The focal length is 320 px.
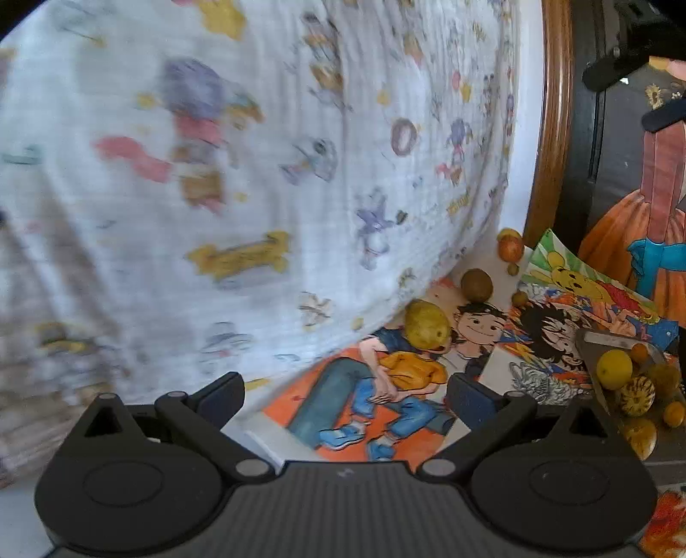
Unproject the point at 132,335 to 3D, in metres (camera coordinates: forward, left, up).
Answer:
(0.153, 0.123, -0.022)

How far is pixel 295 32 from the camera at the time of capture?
0.14 m

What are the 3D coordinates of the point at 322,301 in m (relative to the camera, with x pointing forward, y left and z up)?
(0.255, 0.019, -0.002)

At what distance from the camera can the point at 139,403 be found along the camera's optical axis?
0.17 m

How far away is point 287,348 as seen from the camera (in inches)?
9.91

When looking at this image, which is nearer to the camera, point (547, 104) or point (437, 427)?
point (437, 427)

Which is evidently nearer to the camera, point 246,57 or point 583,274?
point 246,57

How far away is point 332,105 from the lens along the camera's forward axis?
0.615 feet

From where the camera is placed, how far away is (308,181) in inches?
7.90

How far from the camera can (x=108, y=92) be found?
0.09 metres

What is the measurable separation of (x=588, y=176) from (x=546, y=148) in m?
0.26

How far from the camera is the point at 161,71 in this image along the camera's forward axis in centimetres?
10.5

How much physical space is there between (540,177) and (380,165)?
2.020 ft

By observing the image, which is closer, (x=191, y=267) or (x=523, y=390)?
(x=191, y=267)

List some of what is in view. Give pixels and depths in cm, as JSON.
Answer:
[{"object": "tray", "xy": [609, 343], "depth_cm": 38.8}, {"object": "cartoon poster", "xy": [386, 386], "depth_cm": 32.0}, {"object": "printed cloth", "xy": [257, 171], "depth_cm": 17.1}]

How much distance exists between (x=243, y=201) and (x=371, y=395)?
8.59 inches

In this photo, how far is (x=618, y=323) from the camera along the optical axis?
0.42 metres
